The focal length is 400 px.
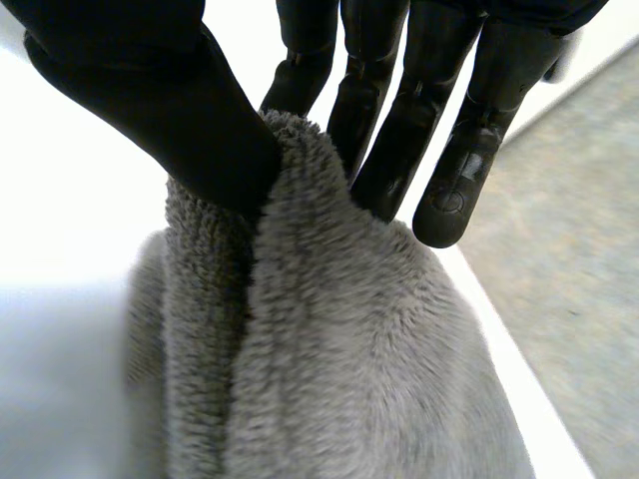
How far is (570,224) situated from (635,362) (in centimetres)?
23.2

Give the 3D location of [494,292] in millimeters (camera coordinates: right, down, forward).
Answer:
(319, 101, 699)

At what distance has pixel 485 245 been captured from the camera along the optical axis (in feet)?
2.46

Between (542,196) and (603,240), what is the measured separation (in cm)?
13.4

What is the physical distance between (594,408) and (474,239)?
34.1 cm

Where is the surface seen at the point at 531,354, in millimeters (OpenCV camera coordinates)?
(340, 187, 616)

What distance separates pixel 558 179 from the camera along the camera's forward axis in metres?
0.70

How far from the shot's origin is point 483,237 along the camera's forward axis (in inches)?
30.00

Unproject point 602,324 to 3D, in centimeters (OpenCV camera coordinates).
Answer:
(41.6, 12.9, 56.6)

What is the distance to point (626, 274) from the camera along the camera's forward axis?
1.869 ft

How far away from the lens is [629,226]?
591 mm

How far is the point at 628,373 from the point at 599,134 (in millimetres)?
404

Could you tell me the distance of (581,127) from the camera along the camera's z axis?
711 millimetres

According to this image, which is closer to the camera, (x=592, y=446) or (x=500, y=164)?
(x=592, y=446)

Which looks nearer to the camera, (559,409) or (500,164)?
(559,409)

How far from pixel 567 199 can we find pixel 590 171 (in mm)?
59

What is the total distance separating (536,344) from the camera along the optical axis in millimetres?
616

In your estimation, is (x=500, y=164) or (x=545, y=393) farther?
(x=500, y=164)

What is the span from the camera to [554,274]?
640 mm

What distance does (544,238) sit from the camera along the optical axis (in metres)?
0.68

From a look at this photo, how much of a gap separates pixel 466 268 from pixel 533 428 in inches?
12.27
